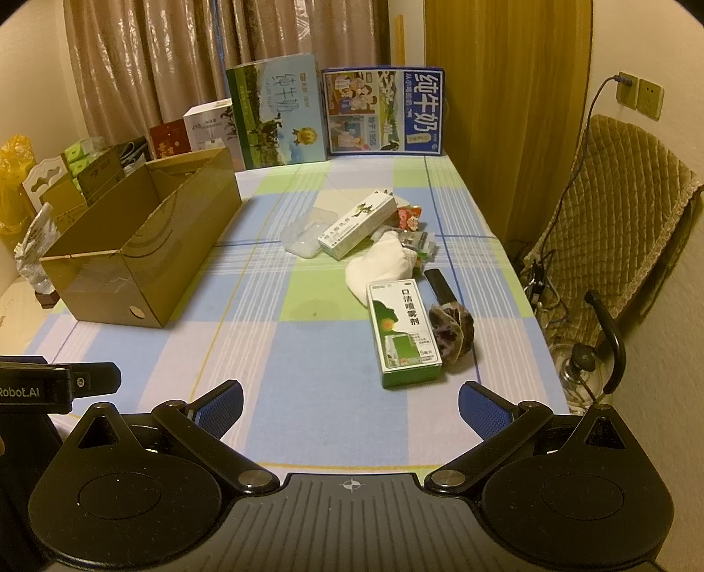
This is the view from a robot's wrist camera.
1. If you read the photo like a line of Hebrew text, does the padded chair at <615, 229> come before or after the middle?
before
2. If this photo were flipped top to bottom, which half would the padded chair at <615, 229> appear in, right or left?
right
